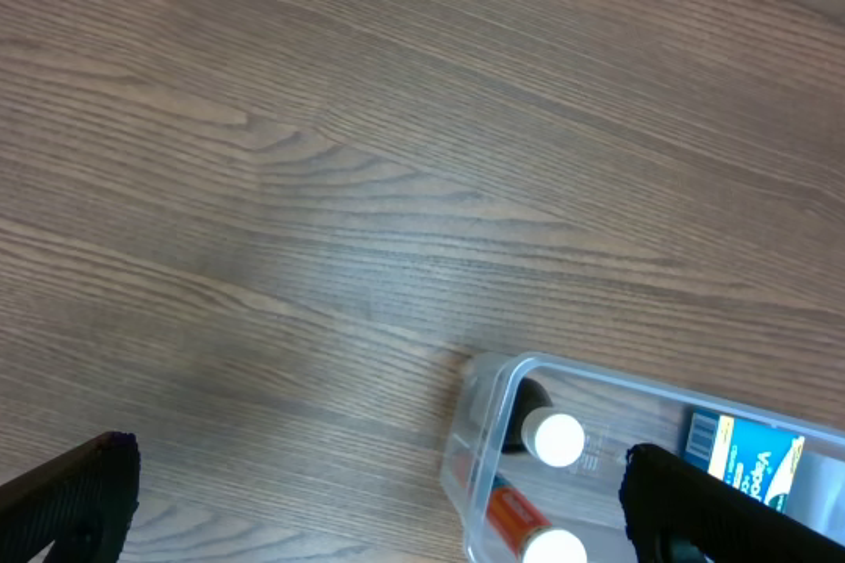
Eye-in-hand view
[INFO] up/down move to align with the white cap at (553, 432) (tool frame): Down: 126 mm
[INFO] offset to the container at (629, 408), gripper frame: Right: 207 mm, down: 206 mm, forward: 260 mm
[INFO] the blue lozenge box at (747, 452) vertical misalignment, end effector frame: Down: 219 mm
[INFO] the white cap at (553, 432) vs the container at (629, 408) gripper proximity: The white cap
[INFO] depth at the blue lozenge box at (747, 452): 392 mm
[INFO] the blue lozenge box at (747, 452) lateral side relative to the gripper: Right
